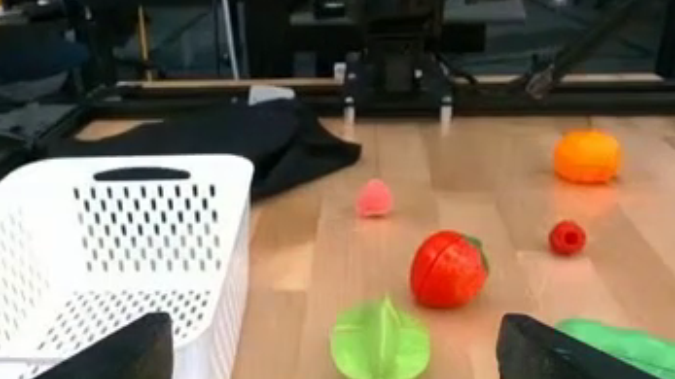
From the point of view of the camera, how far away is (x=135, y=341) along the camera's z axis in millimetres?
86

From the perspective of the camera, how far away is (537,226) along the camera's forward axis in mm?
488

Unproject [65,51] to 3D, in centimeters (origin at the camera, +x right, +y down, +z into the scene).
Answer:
(-132.9, -67.4, 299.9)

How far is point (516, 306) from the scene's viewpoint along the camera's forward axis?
15.30 inches

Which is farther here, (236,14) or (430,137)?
(236,14)

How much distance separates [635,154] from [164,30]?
8.284 ft

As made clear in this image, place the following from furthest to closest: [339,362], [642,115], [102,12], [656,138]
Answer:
[102,12], [642,115], [656,138], [339,362]

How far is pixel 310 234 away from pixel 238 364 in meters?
0.156

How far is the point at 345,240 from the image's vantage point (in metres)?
0.468

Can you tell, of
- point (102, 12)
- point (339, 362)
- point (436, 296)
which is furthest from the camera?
point (102, 12)

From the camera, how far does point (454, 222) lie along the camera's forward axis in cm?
49.5

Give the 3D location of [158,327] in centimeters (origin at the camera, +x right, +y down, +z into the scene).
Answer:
(-2.7, 2.1, 9.2)

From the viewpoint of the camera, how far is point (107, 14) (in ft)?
3.602

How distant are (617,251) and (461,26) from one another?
60.7 centimetres

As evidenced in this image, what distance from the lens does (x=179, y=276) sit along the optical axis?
406mm

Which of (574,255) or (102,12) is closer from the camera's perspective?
(574,255)

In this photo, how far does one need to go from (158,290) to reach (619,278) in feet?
0.975

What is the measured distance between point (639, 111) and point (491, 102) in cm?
16.1

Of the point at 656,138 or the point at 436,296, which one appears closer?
the point at 436,296

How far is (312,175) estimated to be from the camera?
566 mm

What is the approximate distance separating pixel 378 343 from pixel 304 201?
249 mm

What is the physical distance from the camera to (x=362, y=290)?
0.406 meters

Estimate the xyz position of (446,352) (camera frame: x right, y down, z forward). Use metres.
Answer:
(0.059, 0.090, 0.347)
